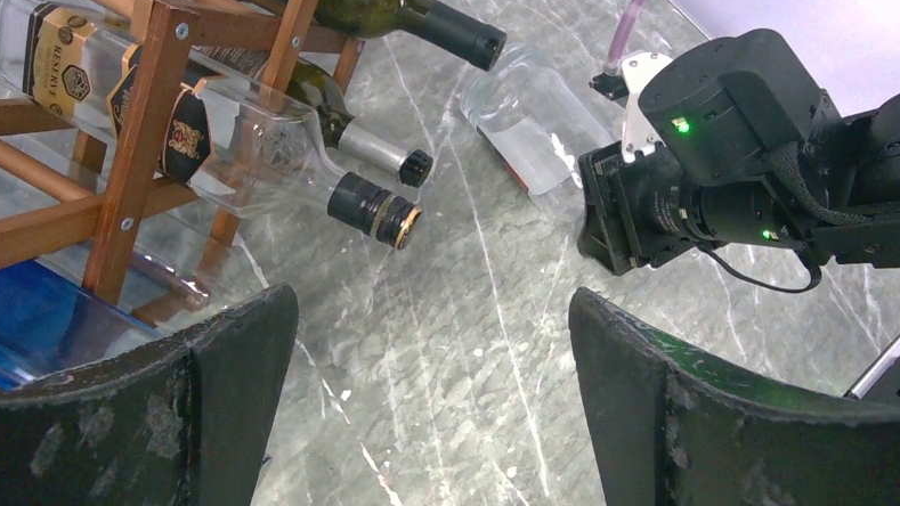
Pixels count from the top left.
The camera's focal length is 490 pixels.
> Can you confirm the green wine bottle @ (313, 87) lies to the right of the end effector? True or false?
False
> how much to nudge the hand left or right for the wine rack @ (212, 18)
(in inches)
Left: 4.7 in
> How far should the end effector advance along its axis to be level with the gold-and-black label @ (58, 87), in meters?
0.159 m
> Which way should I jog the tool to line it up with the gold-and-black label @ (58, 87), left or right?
Left
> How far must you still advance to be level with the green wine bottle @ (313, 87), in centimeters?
24.2 cm
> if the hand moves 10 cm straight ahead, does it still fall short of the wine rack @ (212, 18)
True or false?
True
